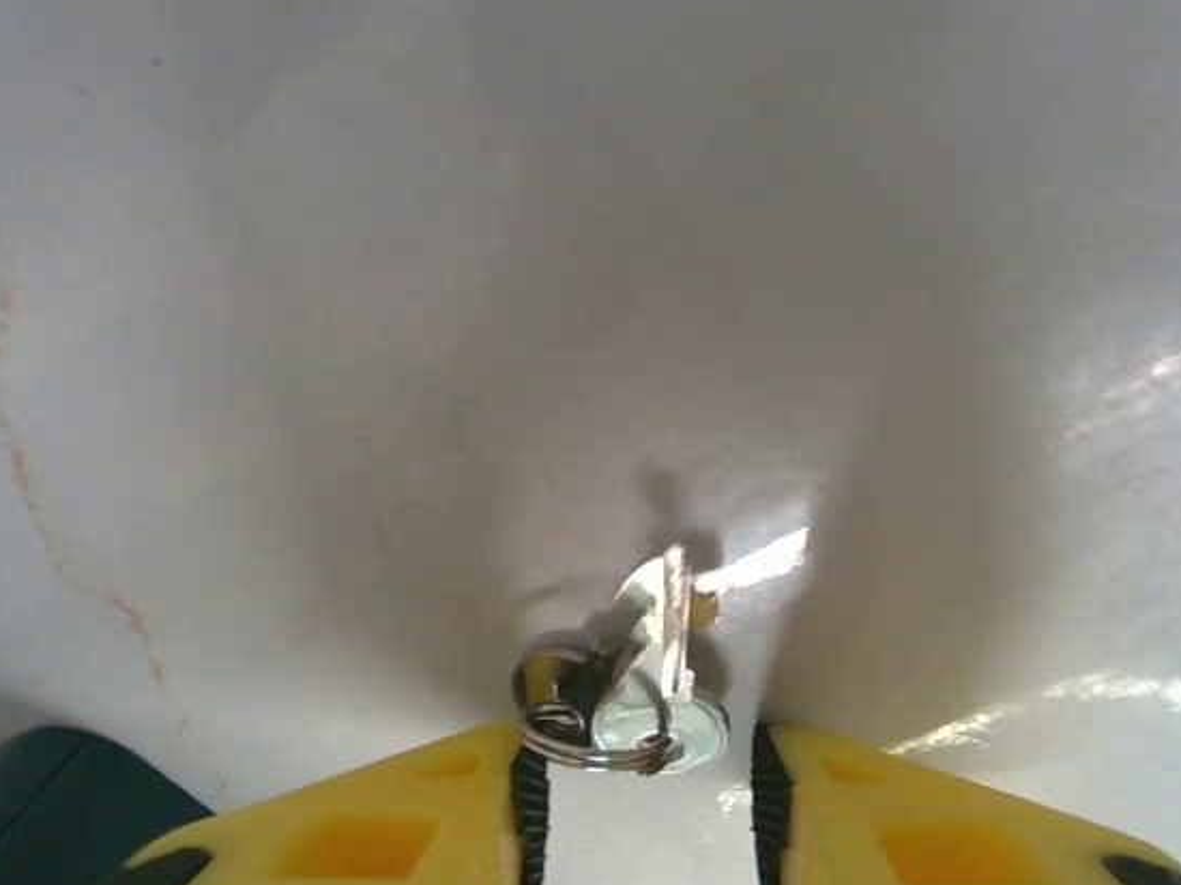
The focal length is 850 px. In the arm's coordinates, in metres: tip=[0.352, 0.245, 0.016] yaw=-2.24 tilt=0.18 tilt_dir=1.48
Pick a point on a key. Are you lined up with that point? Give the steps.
Key: at (658, 634)
Going straight down, the gripper lands at: (654, 763)
Gap right in the picture ≈ 0.000 m
Gap up in the picture ≈ 0.019 m
Picture right, in the arm's axes = (cos(yaw), sin(yaw)) = (cos(-2.24), sin(-2.24)) = (-0.620, -0.784)
Picture up, in the arm's axes = (-sin(yaw), cos(yaw)) = (0.784, -0.620)
Move = gap right * picture right + gap up * picture up = 0.000 * (-0.620, -0.784) + 0.019 * (0.784, -0.620) = (0.015, -0.012) m
Target = tip + move = (0.352, 0.245) + (0.015, -0.012) = (0.367, 0.233) m
Length of the move = sqrt(0.015^2 + (-0.012)^2) = 0.019 m
Lined up (within 0.02 m)? 0.019 < 0.02, so yes
